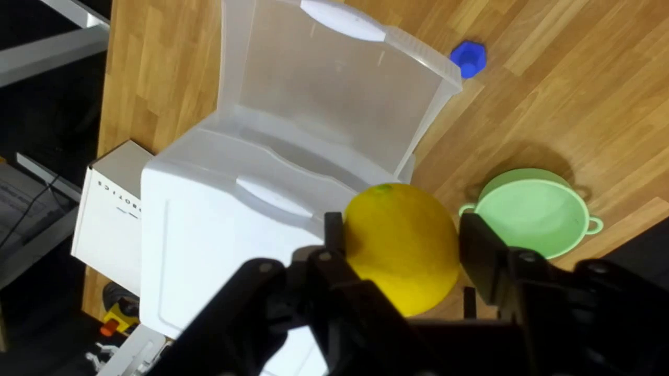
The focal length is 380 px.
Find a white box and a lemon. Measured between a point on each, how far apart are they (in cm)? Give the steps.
White box: at (107, 220), depth ≈ 82.8 cm
Lemon: at (401, 248), depth ≈ 15.9 cm
Offset across the image ≈ 51.8 cm
Depth offset = 82.8 − 15.9 = 66.9 cm
Total distance = √(offset across the image² + depth offset²) = √(51.8² + 66.9²) = 84.6 cm
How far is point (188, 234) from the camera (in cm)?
43.9
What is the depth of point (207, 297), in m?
0.501
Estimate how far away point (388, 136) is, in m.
0.474
